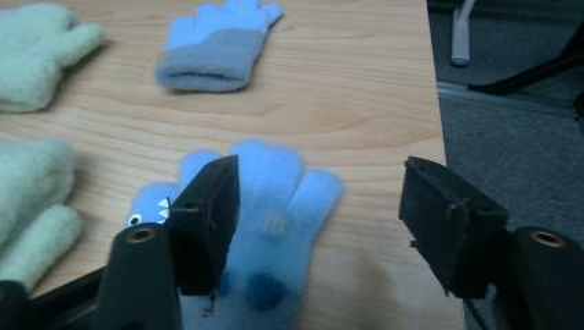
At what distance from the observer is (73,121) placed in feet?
0.579

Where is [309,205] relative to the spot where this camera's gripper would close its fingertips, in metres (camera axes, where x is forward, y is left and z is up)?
(0.014, 0.001, -0.011)

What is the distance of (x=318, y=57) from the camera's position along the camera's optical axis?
214mm

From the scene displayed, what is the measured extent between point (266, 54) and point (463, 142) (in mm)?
940

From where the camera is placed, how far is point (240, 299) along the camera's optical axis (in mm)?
100

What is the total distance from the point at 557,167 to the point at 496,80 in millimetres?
427

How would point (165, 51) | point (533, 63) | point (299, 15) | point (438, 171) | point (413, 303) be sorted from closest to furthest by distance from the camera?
point (438, 171), point (413, 303), point (165, 51), point (299, 15), point (533, 63)

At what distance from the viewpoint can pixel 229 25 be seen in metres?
0.224

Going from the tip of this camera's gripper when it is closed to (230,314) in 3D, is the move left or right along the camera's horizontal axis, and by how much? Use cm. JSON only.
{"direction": "left", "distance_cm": 2.9}

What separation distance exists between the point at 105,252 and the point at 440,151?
163mm

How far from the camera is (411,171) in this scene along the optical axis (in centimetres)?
8.9

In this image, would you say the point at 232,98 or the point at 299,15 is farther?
the point at 299,15

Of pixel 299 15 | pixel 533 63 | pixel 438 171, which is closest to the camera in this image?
pixel 438 171

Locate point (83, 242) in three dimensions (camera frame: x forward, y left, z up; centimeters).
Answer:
(12.7, 8.9, -3.3)

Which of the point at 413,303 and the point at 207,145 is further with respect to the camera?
the point at 207,145

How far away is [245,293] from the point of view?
10.1 centimetres

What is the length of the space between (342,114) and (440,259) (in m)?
0.111

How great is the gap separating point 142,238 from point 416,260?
0.101 metres

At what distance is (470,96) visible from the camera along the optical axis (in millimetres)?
1099

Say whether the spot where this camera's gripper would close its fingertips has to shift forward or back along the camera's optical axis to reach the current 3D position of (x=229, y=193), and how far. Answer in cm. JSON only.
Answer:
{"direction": "back", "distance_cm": 2.7}

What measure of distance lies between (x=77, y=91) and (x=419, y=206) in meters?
0.217

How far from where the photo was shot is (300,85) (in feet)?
0.631

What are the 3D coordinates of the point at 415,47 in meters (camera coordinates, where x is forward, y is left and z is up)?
(0.219, -0.091, 0.086)

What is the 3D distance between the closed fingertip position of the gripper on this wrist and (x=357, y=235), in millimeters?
33

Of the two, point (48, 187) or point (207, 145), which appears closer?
point (48, 187)

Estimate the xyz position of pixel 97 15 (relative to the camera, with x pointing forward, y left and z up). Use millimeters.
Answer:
(267, 175, 134)

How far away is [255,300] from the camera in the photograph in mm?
101
